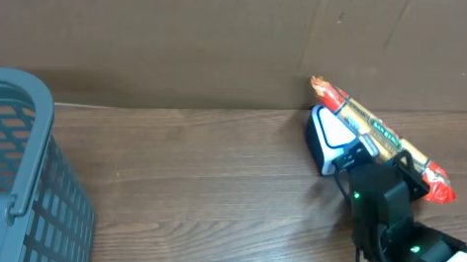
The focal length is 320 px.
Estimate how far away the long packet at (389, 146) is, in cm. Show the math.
True span ≈ 32.0 cm
Opposite edges: (311, 80), (453, 200)
Span in pixels = √((453 − 311)² + (200 − 80)²) = 186 px
Distance = focal length × true span ÷ span in pixels = 320 × 32.0 ÷ 186 = 55.1 cm
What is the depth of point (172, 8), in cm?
49.9
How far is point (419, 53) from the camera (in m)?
0.598
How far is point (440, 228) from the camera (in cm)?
61.2
